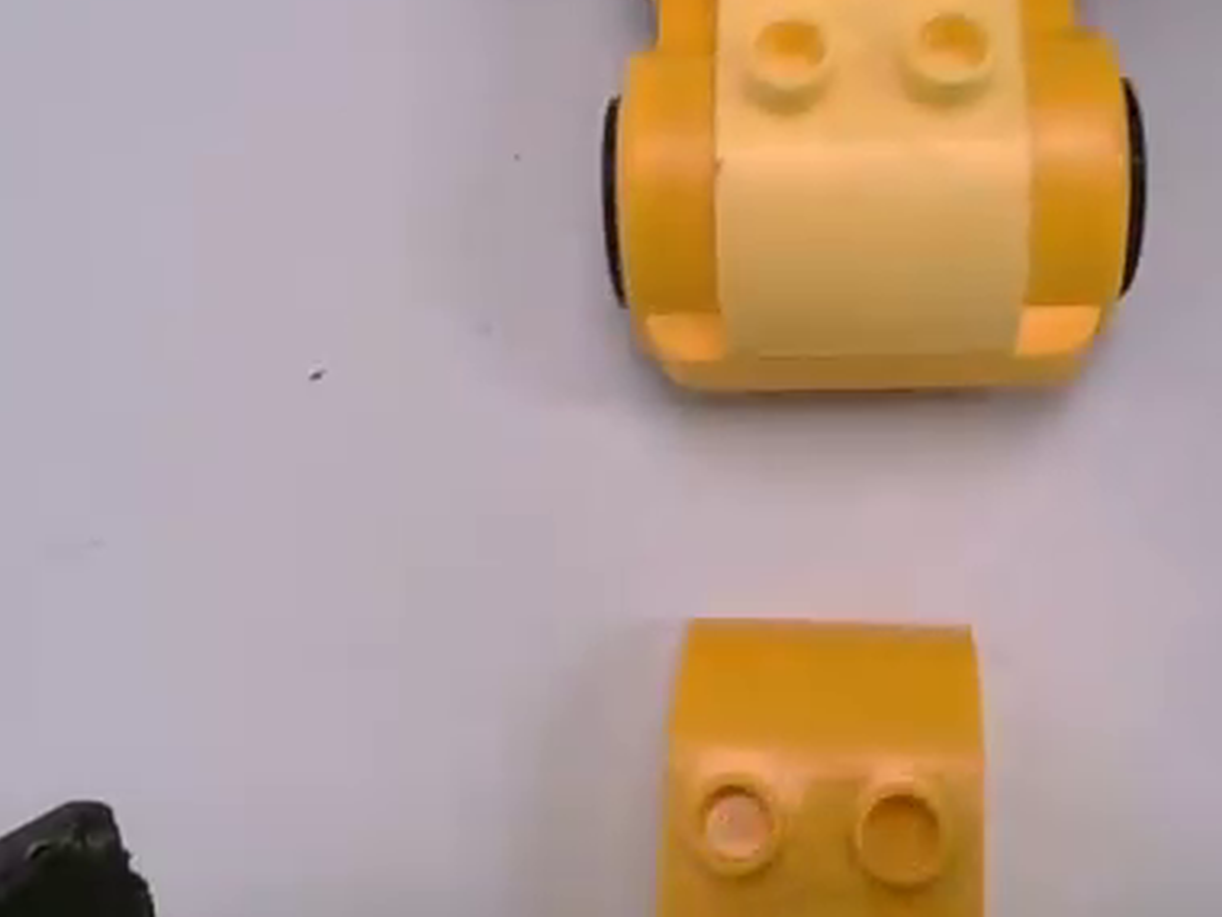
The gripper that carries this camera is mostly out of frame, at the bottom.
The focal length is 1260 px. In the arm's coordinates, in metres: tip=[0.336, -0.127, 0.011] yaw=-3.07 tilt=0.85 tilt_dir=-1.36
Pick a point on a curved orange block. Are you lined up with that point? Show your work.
Curved orange block: at (821, 899)
Spot straight below the gripper: (782, 889)
Error right in the picture ≈ 0.004 m
Error up in the picture ≈ -0.001 m
Picture right, in the arm's axes = (cos(yaw), sin(yaw)) = (cos(-3.07), sin(-3.07)) = (-0.997, -0.072)
Picture up, in the arm's axes = (-sin(yaw), cos(yaw)) = (0.072, -0.997)
Move = error right * picture right + error up * picture up = 0.004 * (-0.997, -0.072) + (-0.001) * (0.072, -0.997) = (-0.004, 0.001) m
Goal = tip + move = (0.336, -0.127) + (-0.004, 0.001) = (0.332, -0.126) m
Length of the move = sqrt((-0.004)^2 + 0.001^2) = 0.004 m
Lined up (within 0.02 m)? 0.004 < 0.02, so yes
